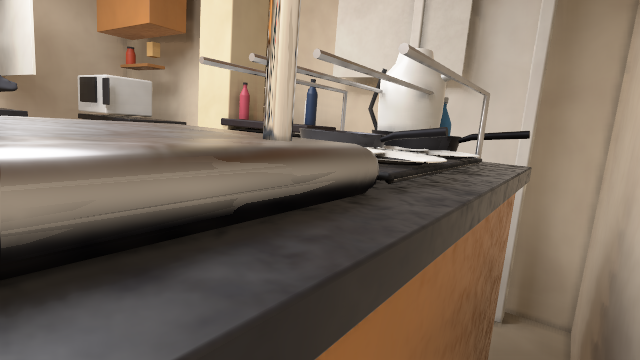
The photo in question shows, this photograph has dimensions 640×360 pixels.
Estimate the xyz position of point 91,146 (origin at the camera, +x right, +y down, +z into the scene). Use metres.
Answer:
(-0.138, -0.020, 0.215)

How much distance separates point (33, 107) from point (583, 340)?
465.3cm

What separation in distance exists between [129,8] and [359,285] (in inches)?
146.04

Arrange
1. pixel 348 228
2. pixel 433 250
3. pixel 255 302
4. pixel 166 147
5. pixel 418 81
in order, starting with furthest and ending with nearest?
pixel 418 81 > pixel 433 250 > pixel 348 228 > pixel 166 147 > pixel 255 302

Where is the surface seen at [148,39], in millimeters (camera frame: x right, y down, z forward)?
(-1889, -1548, 3935)

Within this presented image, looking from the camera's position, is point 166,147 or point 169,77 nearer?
point 166,147

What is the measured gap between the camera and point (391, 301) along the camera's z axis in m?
0.383

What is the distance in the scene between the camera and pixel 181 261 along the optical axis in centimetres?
21.6

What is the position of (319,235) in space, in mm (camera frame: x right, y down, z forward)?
(0, 45, 287)

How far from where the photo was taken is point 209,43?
2.563 metres

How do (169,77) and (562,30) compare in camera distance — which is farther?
(169,77)

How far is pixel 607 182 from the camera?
4.961 ft

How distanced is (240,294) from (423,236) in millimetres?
211

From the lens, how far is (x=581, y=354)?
1.295 metres

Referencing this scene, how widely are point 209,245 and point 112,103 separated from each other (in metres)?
3.351

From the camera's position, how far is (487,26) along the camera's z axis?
1.959 meters

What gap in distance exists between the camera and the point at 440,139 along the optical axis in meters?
1.024

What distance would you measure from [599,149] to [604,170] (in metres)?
0.105

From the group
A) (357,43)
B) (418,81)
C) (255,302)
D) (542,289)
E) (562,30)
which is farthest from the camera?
(357,43)

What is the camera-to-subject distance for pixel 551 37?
1745 mm

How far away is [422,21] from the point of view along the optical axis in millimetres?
2037

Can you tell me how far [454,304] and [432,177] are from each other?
240mm

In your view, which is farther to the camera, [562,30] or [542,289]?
[542,289]
